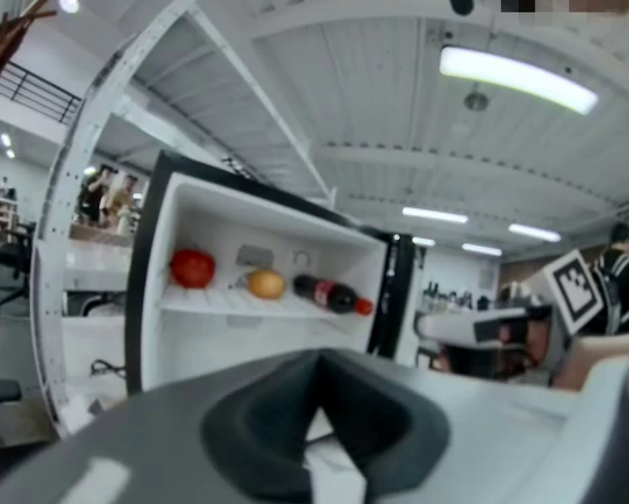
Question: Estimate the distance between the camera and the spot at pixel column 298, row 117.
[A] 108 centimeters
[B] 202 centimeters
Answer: B

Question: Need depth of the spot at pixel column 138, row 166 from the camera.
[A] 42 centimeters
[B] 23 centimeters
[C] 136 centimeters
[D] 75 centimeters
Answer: D

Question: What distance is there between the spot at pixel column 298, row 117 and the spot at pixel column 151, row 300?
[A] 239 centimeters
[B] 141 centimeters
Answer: A

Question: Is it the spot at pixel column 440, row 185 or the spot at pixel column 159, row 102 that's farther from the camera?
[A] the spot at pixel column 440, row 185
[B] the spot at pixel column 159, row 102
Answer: A

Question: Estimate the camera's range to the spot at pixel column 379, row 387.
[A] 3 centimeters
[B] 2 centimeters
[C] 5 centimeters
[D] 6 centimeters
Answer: D

